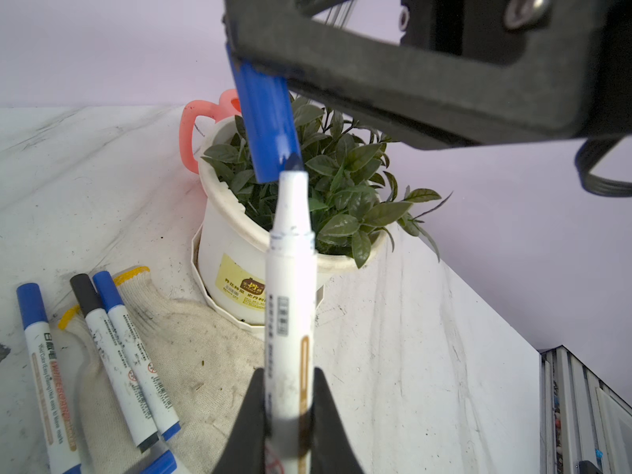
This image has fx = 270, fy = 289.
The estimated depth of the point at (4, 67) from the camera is 10 inches.
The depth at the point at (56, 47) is 11 inches.
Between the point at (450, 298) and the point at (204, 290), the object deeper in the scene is the point at (450, 298).
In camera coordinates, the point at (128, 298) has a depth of 9 inches.
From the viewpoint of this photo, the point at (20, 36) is 10 inches away.
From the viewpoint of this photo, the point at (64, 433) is 6 inches away.
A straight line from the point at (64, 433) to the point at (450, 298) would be 20 inches long.
